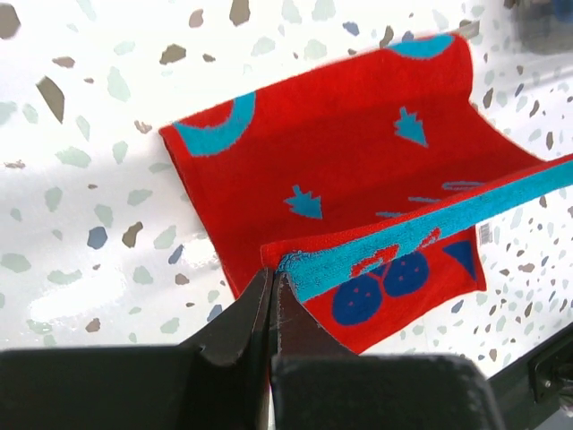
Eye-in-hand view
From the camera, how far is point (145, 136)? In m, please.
The camera is 0.236 meters from point (145, 136).
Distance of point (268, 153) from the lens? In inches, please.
Approximately 10.3 inches.
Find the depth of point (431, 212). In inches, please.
The depth is 6.5 inches.
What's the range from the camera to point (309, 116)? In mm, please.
Roughly 271 millimeters.
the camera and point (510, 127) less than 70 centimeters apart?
yes
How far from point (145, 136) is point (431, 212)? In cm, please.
That's roughly 18.8 centimeters.
